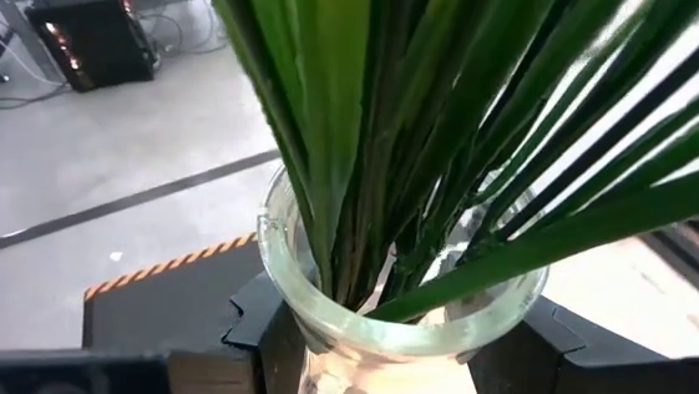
- how much further back is the spot at pixel (x=206, y=19) compared to the spot at pixel (x=9, y=112)
- Depth difference is 0.57 meters.
- how much further back is the spot at pixel (x=222, y=158) compared to the spot at pixel (x=431, y=272)
- Depth difference is 1.94 meters.
- how much further back is the spot at pixel (x=216, y=35) compared to the spot at pixel (x=30, y=161)
- Depth difference is 0.77 meters.
- Say the depth of the spot at pixel (x=204, y=170).
- 1.97 meters from the camera.
- Now find how far the spot at pixel (x=30, y=161) is from the spot at pixel (x=204, y=170).
- My estimate is 0.95 meters.
